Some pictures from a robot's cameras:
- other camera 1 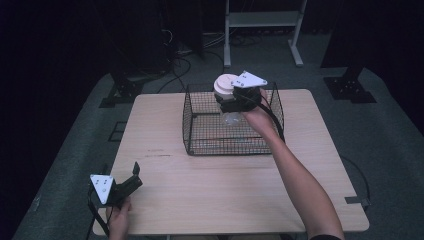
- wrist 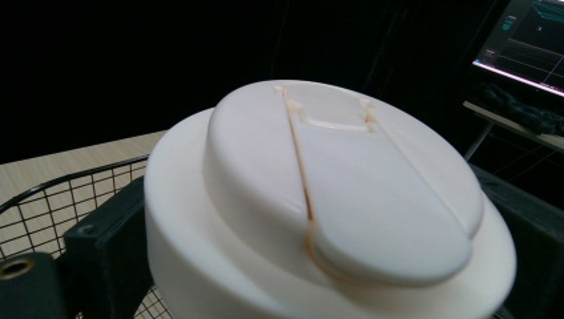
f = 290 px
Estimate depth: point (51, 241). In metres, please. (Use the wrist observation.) 0.30 m
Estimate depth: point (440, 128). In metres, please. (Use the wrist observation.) 1.55 m
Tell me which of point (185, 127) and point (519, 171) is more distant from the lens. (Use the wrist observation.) Point (519, 171)
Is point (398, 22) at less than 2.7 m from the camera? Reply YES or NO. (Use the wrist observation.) YES
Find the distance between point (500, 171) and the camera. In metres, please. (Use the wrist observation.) 1.58 m
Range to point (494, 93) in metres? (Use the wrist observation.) 1.12 m
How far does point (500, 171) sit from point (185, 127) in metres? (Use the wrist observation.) 1.94 m
